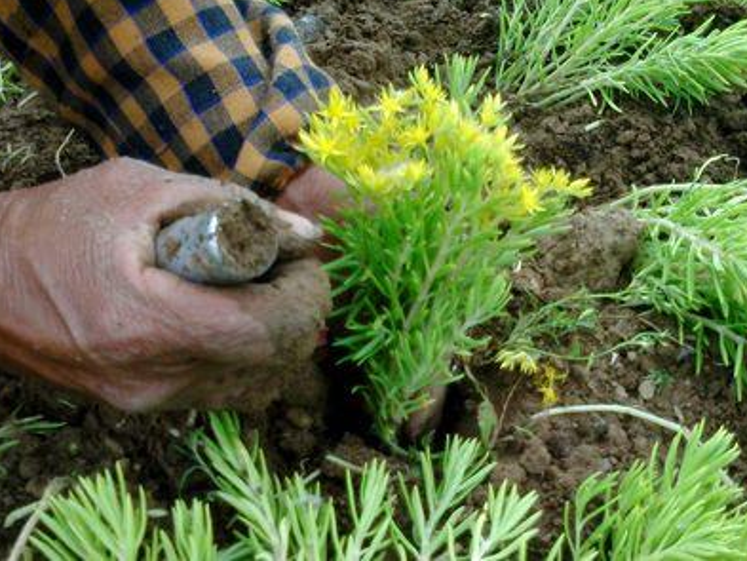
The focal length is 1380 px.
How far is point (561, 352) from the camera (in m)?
0.547
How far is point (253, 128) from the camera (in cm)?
51.9
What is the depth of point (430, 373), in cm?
46.9
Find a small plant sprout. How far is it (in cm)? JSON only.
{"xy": [426, 232], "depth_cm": 44.9}
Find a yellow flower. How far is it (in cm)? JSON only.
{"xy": [561, 183], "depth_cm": 43.0}
